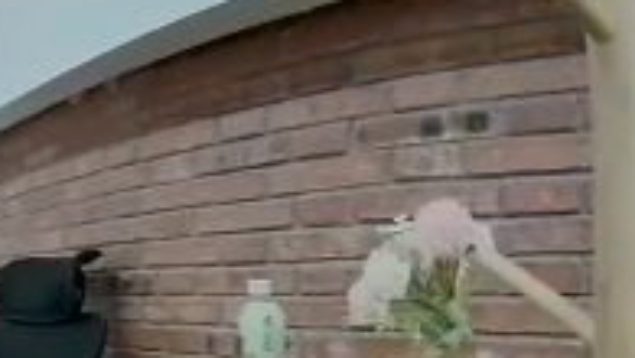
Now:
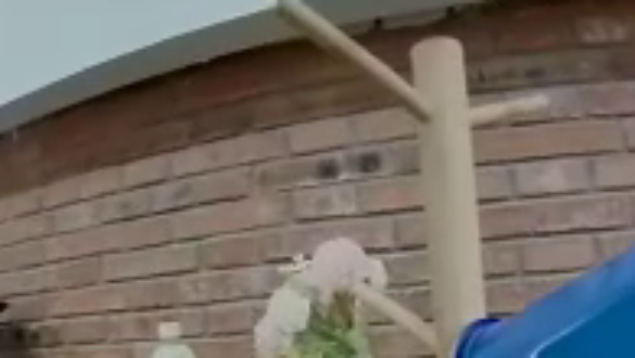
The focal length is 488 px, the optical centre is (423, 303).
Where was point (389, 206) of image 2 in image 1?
[495, 169]
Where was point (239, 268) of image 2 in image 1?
[333, 227]
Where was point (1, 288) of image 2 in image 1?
[96, 236]
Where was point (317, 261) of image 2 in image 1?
[420, 223]
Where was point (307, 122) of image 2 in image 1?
[413, 76]
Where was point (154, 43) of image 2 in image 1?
out of view
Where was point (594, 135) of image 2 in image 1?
out of view
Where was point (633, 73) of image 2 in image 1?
out of view
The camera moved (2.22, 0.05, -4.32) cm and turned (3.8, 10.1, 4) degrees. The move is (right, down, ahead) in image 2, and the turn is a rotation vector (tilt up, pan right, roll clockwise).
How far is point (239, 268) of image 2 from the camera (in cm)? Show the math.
In image 1: (333, 227)
Lens distortion: small
Corrected for the turn = (333, 227) rotated by (-3.8, -10.1, -4) degrees = (237, 267)
Parallax in x = 237 - 239 = -2 px, too small to triangulate
Depth by eye: about 82.6 cm
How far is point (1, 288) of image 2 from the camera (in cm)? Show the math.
In image 1: (96, 236)
Lens distortion: too large to triangulate
Depth by eye: about 94.6 cm
